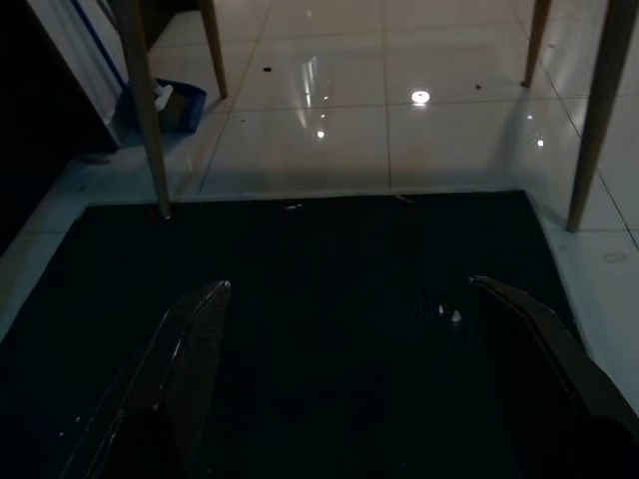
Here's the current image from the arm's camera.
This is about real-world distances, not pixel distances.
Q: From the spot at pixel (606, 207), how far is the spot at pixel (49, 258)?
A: Roughly 1479 mm in a straight line.
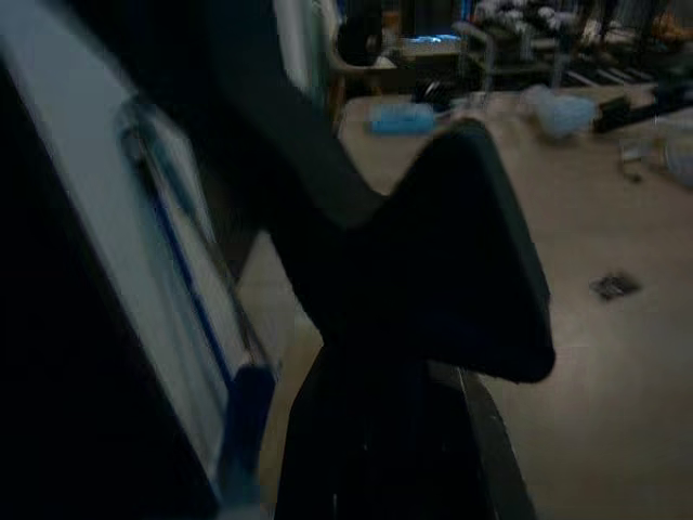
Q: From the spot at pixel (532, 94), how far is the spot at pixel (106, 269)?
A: Roughly 610 mm in a straight line.
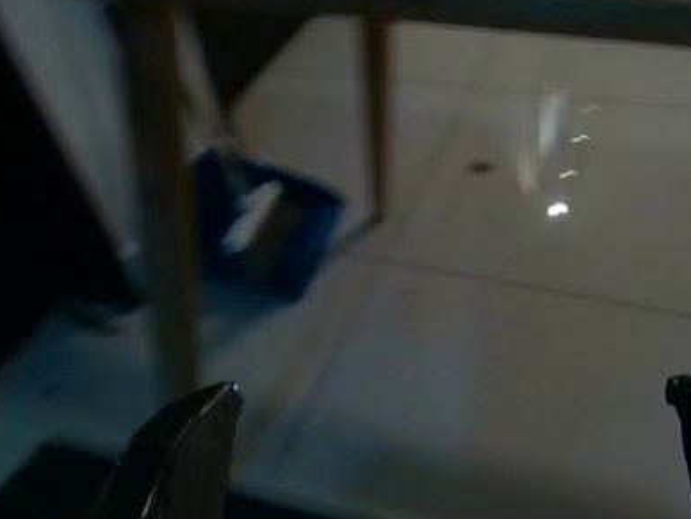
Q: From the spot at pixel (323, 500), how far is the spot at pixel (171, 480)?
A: Roughly 883 mm in a straight line.
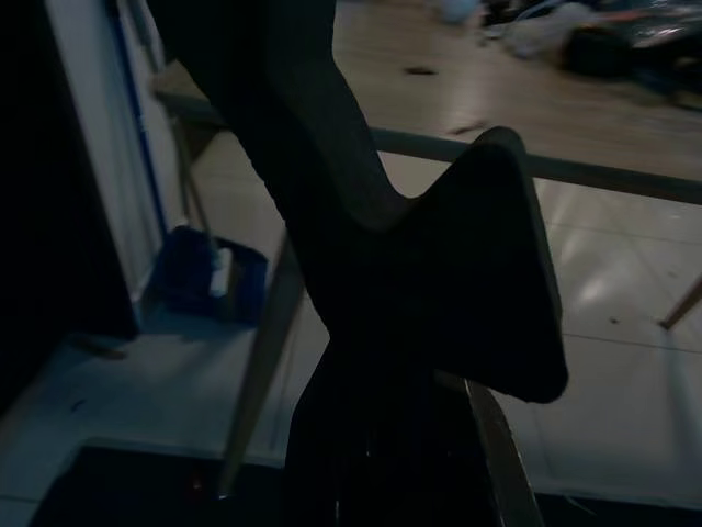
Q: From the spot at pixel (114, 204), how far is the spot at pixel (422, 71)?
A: Roughly 690 mm in a straight line.
